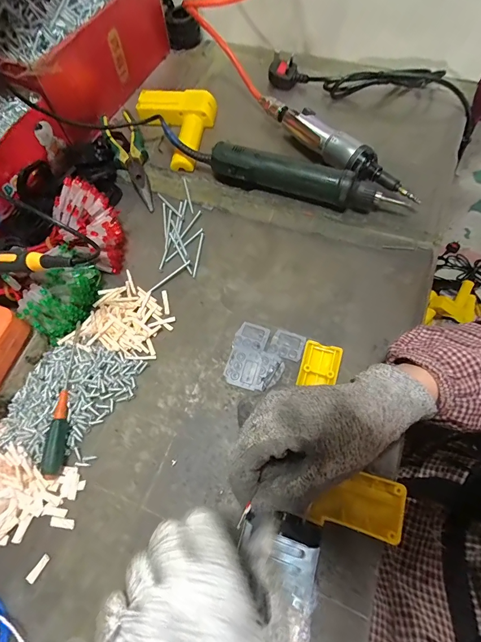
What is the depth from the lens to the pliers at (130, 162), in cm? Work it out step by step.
Opposite edges: (102, 116), (154, 210)
Physical size across the line of sight ≈ 15.1 cm
Apparent size = √((154 - 102)² + (210 - 116)²) = 107 px
Focal length ≈ 330 px
Depth = focal length · physical size / apparent size = 330 · 15.1 / 107 = 46.6 cm
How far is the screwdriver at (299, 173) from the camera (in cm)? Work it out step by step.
Opposite edges: (211, 157), (411, 207)
Physical size across the line of sight ≈ 26.4 cm
Apparent size = √((411 - 211)² + (207 - 157)²) = 206 px
Depth = focal length · physical size / apparent size = 330 · 26.4 / 206 = 42.3 cm
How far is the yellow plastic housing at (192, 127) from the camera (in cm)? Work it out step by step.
Opposite edges: (135, 108), (218, 108)
Physical size across the line of sight ≈ 12.1 cm
Apparent size = 218 - 135 = 83 px
Depth = focal length · physical size / apparent size = 330 · 12.1 / 83 = 48.1 cm
